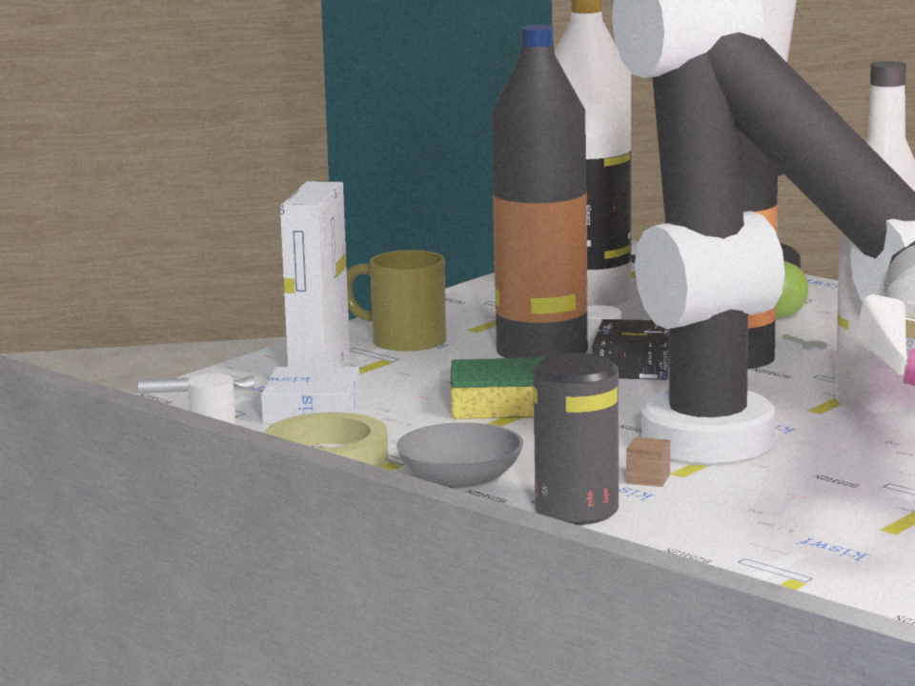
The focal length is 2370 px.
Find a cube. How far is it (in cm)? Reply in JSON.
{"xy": [648, 461], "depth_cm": 191.3}
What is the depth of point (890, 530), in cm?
181.6
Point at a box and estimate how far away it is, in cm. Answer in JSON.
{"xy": [634, 348], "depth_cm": 217.3}
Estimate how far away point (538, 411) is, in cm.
182.8
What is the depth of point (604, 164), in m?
2.363
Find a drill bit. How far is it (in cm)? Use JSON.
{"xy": [182, 384], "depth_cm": 217.5}
